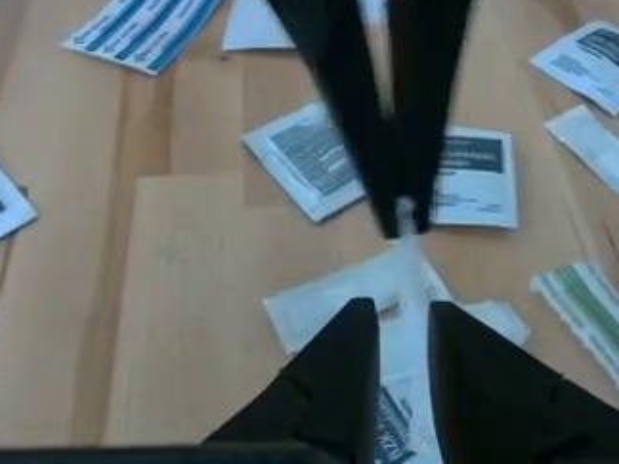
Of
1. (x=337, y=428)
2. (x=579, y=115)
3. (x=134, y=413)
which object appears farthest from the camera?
(x=579, y=115)

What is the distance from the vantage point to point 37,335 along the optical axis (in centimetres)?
21.7

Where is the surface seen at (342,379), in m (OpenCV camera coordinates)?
(0.004, 0.018, 0.075)

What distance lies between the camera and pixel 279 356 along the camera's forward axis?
0.685 feet

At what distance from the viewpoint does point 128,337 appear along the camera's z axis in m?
0.21

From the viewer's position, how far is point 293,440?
0.06m

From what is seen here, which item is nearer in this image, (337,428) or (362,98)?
(337,428)

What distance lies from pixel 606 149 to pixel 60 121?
237 mm

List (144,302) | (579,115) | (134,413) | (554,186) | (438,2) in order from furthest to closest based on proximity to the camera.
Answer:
(579,115)
(554,186)
(144,302)
(134,413)
(438,2)

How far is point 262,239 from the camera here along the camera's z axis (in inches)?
9.31

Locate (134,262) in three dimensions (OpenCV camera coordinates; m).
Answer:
(-0.064, 0.011, 0.233)

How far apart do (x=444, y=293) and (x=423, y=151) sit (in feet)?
0.37

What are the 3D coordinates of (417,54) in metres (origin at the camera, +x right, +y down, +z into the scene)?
(0.020, -0.032, 0.111)

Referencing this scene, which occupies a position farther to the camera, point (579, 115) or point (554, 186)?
point (579, 115)

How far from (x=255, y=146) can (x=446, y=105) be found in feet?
0.52

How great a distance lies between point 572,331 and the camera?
0.680ft

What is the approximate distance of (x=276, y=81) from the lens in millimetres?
289

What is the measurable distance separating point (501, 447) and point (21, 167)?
0.801ft

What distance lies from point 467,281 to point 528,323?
2.6cm

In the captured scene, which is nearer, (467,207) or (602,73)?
(467,207)

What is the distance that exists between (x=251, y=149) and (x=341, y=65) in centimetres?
15.5

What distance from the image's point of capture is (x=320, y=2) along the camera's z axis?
108 millimetres

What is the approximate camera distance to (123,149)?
26.6 cm
